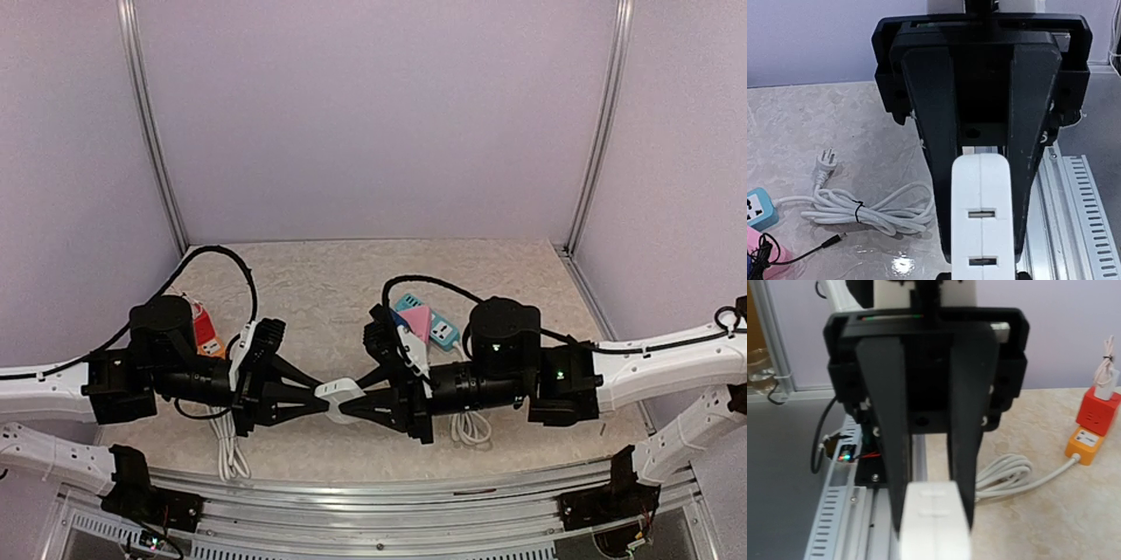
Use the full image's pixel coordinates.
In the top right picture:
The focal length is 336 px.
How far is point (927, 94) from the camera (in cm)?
12.2
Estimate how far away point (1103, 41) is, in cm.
75.8
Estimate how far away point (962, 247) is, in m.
0.080
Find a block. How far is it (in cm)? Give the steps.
Location: (981, 252)
Edges: (951, 246), (1014, 244)
Apparent size = sqrt((1014 - 951)^2 + (246 - 244)^2) = 63 px
Actual size: about 1.6 cm
Depth = focal length * actual size / apparent size = 336 * 1.6 / 63 = 8.5 cm
